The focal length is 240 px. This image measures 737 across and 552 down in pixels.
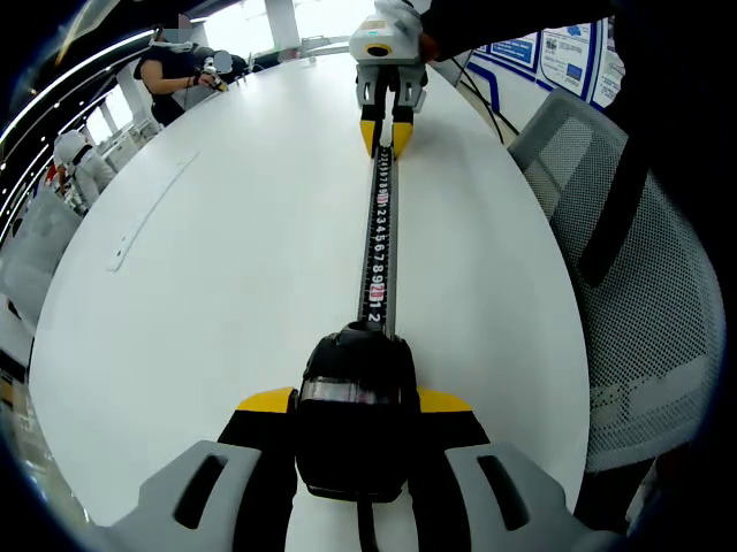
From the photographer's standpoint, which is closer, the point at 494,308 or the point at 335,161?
the point at 494,308

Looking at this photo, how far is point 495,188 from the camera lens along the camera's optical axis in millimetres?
254

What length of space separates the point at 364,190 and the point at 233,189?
0.181m

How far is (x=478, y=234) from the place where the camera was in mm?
218

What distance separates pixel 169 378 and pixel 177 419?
0.039 meters

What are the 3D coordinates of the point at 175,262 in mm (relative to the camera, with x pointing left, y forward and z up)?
(219, 223, 20)

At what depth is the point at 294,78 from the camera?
0.668m

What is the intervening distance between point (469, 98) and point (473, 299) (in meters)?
3.505

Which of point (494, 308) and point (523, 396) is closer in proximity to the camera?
point (523, 396)

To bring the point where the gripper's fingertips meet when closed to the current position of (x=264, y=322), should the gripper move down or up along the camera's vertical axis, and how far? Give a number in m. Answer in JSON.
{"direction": "up", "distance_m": 0.024}

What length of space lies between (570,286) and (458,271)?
0.134 metres

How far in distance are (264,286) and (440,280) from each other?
0.150 meters

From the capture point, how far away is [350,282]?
19.7cm

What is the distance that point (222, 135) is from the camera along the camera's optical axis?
1.338ft

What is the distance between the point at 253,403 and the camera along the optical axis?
0.085m

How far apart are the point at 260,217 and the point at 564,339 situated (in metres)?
0.330

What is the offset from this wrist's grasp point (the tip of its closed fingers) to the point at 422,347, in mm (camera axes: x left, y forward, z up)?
(-40, 53, 9)

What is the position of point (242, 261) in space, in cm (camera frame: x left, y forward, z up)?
(11.6, 21.5, 1.8)

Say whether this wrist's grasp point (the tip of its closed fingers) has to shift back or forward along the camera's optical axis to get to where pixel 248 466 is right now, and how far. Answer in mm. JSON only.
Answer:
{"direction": "back", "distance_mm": 67}

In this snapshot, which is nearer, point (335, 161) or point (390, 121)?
point (335, 161)

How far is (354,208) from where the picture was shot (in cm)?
23.9

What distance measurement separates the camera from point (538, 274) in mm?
192

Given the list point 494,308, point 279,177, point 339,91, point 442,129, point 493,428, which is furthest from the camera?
point 339,91

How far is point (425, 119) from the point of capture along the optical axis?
0.361 meters

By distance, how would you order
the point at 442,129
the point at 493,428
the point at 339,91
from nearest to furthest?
the point at 493,428 → the point at 442,129 → the point at 339,91

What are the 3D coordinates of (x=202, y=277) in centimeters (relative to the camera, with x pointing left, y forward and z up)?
(16.3, 20.9, 0.2)

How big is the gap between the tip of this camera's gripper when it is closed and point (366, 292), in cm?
8.6
